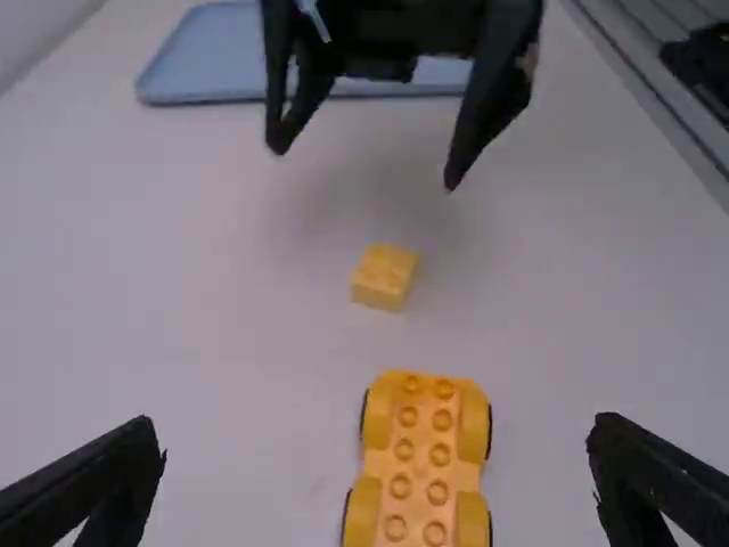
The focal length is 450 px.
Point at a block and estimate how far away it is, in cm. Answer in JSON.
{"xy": [384, 277], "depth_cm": 27.1}
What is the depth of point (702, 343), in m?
0.255
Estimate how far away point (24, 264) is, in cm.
31.4
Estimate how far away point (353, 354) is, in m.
0.258
